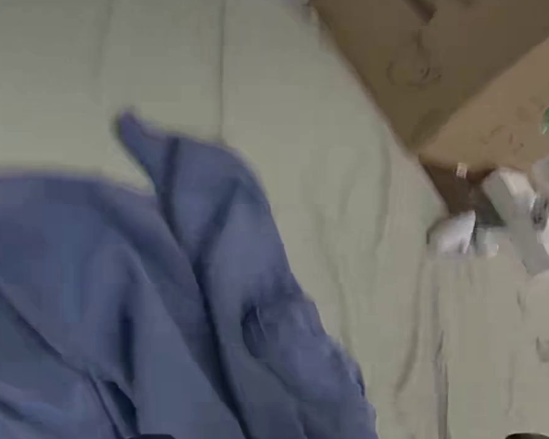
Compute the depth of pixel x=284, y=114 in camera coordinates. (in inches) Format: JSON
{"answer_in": 19.4}
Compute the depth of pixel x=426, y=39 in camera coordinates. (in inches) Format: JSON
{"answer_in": 23.7}
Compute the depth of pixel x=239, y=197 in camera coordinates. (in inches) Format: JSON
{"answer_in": 13.4}
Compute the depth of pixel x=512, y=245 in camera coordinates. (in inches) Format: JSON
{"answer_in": 27.3}
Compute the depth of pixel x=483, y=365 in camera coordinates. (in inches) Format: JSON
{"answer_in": 16.0}
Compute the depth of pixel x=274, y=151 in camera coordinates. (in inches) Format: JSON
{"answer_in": 17.3}
